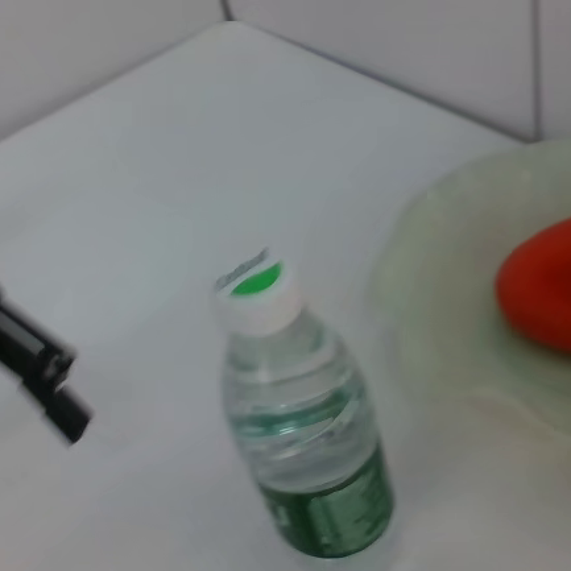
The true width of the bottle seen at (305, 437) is 5.7 cm.
